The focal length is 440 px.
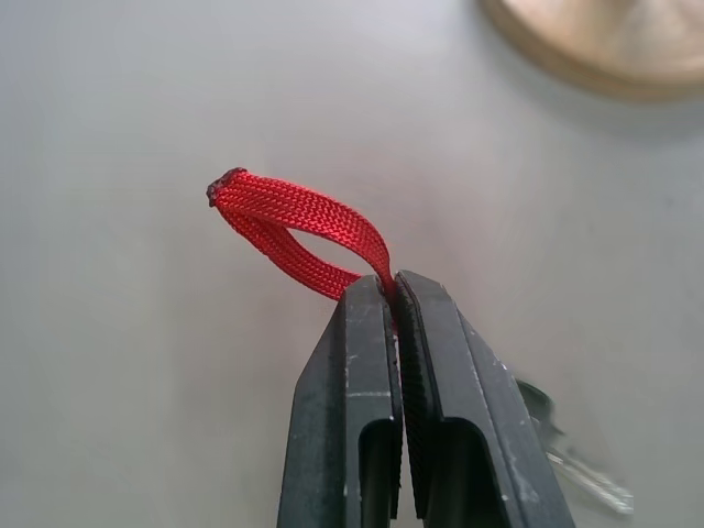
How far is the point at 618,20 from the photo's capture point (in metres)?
0.193

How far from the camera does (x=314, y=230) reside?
87 mm

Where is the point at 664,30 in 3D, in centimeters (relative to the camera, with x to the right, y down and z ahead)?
(14.2, -10.7, 19.3)

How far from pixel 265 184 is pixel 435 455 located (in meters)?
0.058

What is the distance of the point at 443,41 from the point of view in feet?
0.621

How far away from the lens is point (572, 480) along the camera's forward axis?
122 millimetres

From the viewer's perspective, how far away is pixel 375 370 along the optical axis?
6.4cm

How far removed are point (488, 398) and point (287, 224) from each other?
49mm

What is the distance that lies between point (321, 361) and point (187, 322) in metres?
0.072

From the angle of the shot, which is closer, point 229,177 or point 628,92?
point 229,177

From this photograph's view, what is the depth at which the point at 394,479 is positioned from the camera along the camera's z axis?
6.2 centimetres

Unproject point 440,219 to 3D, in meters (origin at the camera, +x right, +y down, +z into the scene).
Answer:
(0.031, -0.017, 0.154)

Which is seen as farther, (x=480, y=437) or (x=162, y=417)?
(x=162, y=417)

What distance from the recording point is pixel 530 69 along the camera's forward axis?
7.51 inches

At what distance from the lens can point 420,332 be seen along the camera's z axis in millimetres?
73

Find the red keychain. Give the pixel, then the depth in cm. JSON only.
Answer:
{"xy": [293, 220], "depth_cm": 8.5}

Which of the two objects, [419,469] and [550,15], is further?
[550,15]
